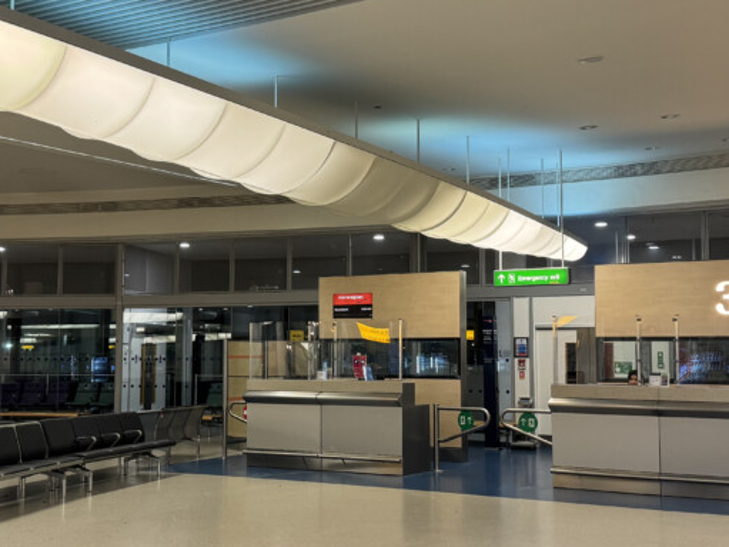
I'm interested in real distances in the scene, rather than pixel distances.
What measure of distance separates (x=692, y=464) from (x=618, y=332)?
121 inches

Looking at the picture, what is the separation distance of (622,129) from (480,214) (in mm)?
2203

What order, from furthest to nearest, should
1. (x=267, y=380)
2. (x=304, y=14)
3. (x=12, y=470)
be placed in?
(x=267, y=380), (x=12, y=470), (x=304, y=14)

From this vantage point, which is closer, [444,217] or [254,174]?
[254,174]

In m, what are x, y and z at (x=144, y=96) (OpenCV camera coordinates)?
(-1.38, -1.11, 6.50)

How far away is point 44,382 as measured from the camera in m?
17.4

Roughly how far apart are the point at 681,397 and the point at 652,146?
3.54 m

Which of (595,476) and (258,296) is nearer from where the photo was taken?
(595,476)

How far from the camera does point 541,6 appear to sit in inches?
302

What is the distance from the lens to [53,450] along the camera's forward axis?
35.2 ft

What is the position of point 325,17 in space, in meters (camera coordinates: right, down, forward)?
(-0.30, -1.93, 7.92)

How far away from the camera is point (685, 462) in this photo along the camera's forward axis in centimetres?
1086

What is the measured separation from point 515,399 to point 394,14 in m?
9.07

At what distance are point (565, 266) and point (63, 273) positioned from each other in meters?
8.25

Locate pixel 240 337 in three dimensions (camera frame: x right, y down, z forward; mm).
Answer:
(-2004, 1032, 16755)

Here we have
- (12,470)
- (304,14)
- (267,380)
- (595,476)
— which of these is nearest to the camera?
(304,14)

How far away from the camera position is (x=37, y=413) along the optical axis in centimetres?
1739

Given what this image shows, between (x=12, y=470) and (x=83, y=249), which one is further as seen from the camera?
(x=83, y=249)

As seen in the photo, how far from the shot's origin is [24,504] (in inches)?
378

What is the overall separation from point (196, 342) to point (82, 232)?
2613mm

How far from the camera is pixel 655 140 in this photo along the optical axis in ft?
41.8

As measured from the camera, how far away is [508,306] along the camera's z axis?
15994mm

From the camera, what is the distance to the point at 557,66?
9.35 meters
